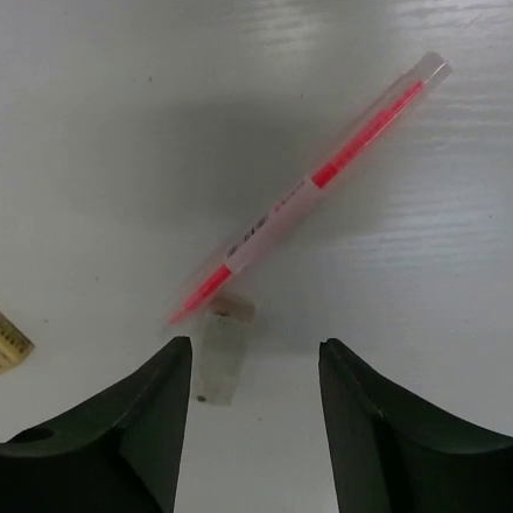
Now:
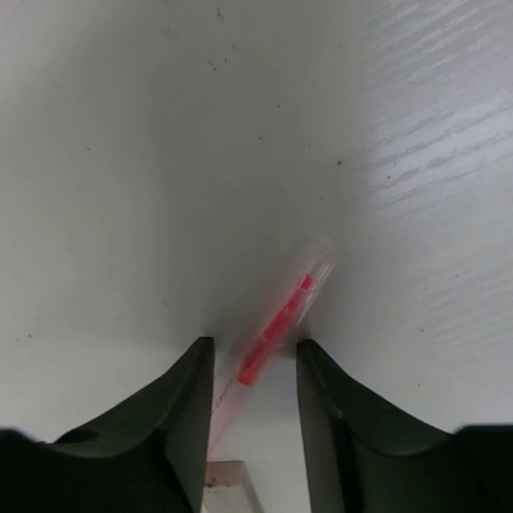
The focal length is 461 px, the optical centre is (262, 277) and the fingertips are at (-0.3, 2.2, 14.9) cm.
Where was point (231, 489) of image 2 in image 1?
[243, 324]
